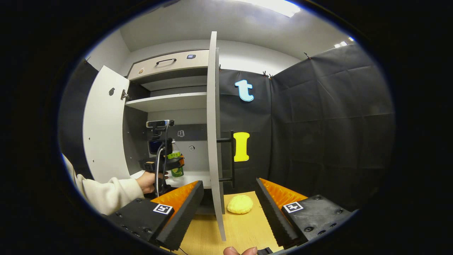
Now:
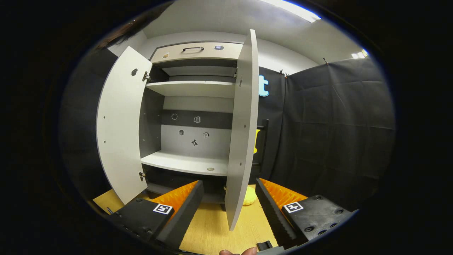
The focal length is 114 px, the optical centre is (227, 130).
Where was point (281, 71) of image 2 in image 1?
[264, 72]
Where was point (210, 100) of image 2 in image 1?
[192, 112]
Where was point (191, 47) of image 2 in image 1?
[164, 60]
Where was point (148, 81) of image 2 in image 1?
[127, 99]
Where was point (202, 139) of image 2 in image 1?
[189, 152]
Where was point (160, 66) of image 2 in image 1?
[138, 82]
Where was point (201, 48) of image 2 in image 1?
[174, 59]
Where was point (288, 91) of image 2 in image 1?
[273, 92]
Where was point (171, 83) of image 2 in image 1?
[149, 99]
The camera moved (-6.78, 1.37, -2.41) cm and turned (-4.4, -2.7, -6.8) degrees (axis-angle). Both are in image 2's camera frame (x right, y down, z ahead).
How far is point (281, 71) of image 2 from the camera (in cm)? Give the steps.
In image 1: (264, 72)
Lens distortion: too large to triangulate
Depth by eye: about 120.2 cm
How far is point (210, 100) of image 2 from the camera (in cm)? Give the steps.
In image 1: (192, 112)
Lens distortion: too large to triangulate
Depth by eye: about 74.7 cm
